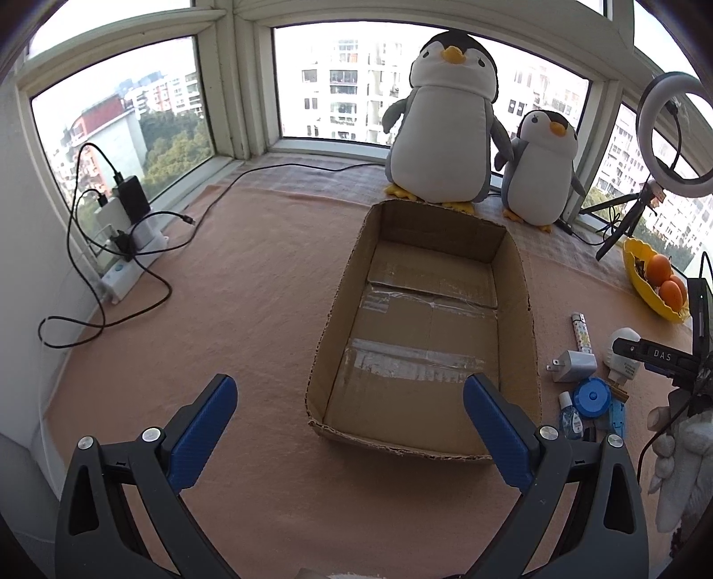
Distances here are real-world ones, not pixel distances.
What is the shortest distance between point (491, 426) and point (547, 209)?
44.9 cm

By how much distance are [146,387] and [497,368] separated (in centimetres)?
36.0

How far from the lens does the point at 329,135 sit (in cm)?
53.6

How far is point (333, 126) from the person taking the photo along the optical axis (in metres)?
0.516

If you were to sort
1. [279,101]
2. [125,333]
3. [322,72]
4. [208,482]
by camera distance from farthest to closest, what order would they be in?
[279,101] → [322,72] → [125,333] → [208,482]

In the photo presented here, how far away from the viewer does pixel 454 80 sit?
0.905 ft

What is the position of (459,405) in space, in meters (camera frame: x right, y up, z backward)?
(0.095, -0.096, -0.216)

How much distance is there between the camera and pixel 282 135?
55.6 cm

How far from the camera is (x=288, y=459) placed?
0.626 feet

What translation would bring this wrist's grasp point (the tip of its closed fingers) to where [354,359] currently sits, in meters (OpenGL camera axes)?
(0.003, -0.022, -0.114)

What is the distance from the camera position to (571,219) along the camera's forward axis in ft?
1.362

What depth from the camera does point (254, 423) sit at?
208mm

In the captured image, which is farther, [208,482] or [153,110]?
[153,110]

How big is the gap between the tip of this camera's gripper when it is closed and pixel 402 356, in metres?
0.127

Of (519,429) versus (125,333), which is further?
(125,333)

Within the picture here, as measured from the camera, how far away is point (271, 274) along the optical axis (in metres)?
0.315

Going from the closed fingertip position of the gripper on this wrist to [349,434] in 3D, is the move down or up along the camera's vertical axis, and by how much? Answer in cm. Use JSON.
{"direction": "down", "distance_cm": 7.6}

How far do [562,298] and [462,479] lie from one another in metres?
0.280

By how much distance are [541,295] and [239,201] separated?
488 millimetres

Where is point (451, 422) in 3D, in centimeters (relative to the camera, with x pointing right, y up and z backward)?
(8.5, -10.8, -20.6)

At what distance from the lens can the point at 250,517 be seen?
15.5 centimetres

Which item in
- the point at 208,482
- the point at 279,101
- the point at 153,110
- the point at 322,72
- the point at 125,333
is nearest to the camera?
the point at 208,482

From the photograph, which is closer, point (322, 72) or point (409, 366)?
point (409, 366)

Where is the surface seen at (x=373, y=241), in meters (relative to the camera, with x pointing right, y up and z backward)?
(0.025, 0.065, -0.318)

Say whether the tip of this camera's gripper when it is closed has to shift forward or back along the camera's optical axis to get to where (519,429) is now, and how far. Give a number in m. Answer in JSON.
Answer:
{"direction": "back", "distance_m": 0.063}

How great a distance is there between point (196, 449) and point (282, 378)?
16.9cm
